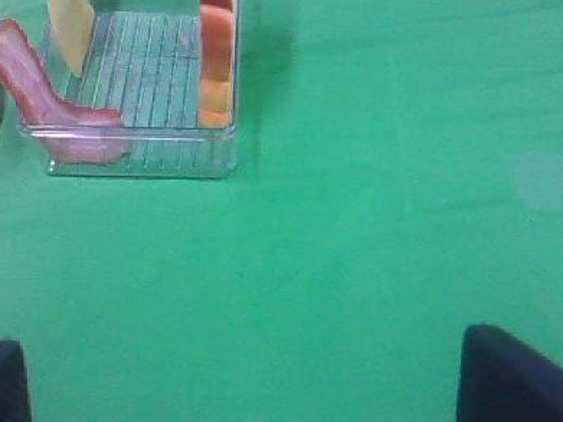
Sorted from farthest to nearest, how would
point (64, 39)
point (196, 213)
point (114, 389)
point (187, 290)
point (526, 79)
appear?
point (526, 79)
point (64, 39)
point (196, 213)
point (187, 290)
point (114, 389)

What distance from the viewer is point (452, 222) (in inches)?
17.95

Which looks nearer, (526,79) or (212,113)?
(212,113)

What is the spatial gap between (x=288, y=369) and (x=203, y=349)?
0.047 metres

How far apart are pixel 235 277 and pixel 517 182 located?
0.197 m

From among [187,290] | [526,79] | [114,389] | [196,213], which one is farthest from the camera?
[526,79]

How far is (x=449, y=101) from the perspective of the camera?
0.525 meters

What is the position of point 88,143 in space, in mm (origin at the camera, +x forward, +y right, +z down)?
(454, -124, -43)

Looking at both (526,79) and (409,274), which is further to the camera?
(526,79)

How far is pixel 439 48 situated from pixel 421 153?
4.49 inches

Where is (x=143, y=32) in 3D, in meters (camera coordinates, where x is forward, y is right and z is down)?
(0.557, -0.108, -0.140)

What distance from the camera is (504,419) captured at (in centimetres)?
10.6

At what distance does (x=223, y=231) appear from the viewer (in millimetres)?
442

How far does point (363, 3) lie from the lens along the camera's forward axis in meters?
0.593

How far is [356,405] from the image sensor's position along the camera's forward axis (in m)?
0.377

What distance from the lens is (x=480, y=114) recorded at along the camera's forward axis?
0.518 meters

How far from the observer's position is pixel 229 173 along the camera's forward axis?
472 millimetres

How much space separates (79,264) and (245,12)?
0.868ft

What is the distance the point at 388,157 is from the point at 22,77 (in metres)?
0.240

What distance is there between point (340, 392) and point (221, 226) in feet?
0.413

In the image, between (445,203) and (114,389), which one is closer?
(114,389)

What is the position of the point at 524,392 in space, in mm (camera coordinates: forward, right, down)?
(100, 32, 24)

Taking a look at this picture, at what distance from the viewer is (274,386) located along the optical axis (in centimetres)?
38.1
